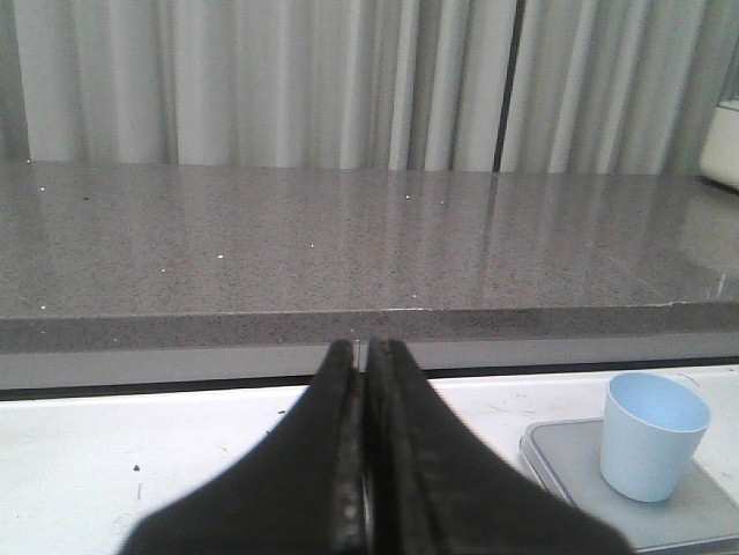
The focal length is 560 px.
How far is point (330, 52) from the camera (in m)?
1.121
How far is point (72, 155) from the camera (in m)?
1.119
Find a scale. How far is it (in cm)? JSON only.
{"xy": [559, 451], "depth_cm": 51.2}
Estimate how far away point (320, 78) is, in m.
1.144
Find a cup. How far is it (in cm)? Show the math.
Pixel: (654, 436)
Endpoints: (616, 490), (670, 381)
Size in pixels = sqrt((670 - 616)**2 + (490 - 381)**2) = 122 px
Physical size ~ 10.2 cm
Depth = focal length * physical size / size in pixels = 560 * 10.2 / 122 = 46.8 cm
